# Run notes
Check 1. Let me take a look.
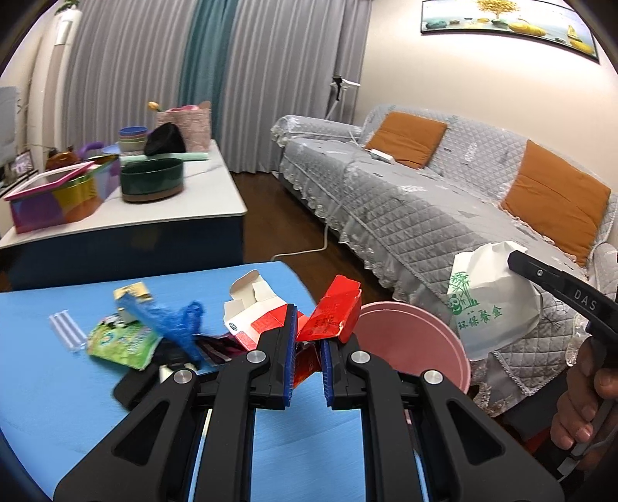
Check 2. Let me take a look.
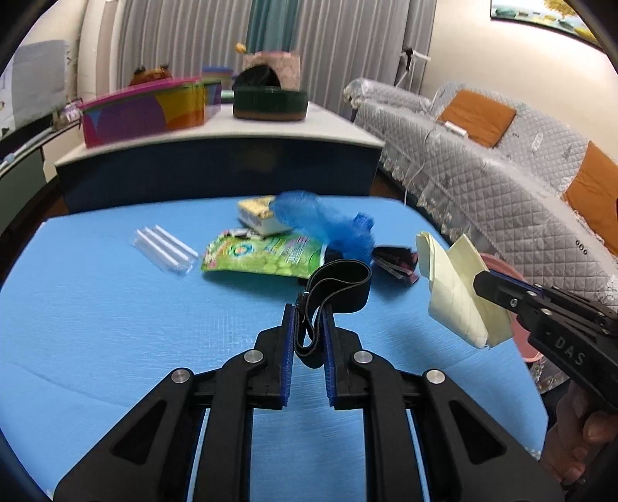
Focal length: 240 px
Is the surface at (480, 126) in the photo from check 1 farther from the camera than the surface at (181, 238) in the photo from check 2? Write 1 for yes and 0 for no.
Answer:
1
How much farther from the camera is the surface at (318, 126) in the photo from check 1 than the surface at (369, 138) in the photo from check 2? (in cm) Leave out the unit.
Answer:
125.8
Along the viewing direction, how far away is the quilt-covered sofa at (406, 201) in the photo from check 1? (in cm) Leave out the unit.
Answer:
69.7
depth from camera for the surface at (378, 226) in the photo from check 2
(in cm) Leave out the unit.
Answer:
33.6
